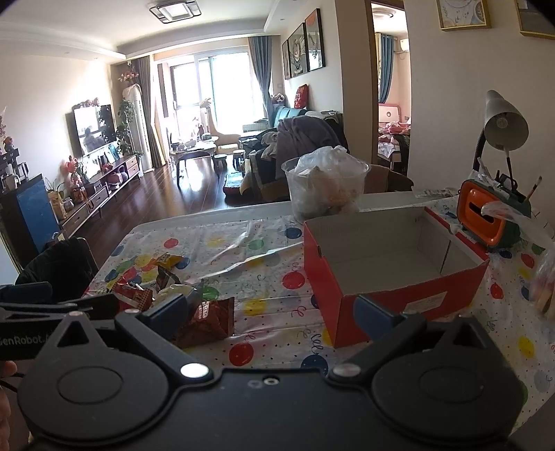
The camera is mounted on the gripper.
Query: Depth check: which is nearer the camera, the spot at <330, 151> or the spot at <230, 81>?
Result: The spot at <330, 151>
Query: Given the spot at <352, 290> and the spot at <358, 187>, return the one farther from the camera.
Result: The spot at <358, 187>
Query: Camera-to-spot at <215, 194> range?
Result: Approx. 311.2 cm
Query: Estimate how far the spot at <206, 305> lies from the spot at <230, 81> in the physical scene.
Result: Approx. 475.2 cm
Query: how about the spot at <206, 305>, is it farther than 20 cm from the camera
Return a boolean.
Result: True
